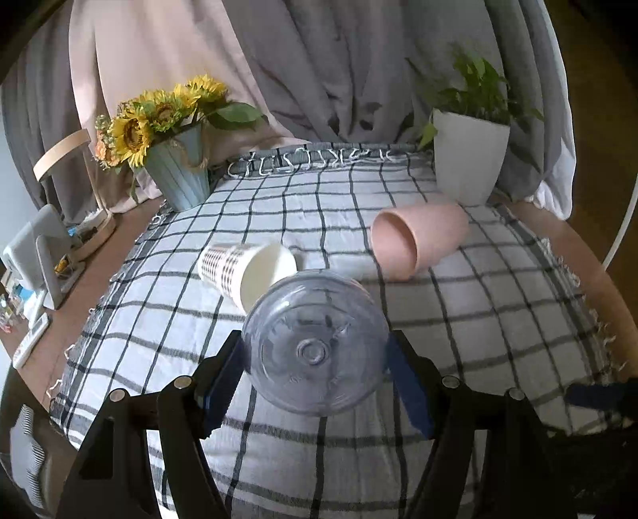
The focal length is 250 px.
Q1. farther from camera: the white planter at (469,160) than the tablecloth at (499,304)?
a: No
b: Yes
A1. b

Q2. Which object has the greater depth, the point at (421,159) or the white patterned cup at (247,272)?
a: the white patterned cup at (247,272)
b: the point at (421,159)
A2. b

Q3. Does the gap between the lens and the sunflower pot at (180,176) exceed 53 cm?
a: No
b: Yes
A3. a

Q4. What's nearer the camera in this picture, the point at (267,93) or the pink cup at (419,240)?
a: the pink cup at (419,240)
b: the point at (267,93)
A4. a

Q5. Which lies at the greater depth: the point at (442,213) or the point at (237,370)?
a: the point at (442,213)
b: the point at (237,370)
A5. a

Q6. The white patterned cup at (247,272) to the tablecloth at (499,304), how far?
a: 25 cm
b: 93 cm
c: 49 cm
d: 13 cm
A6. a

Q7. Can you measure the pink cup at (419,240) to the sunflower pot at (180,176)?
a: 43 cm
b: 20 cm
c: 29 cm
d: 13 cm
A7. a

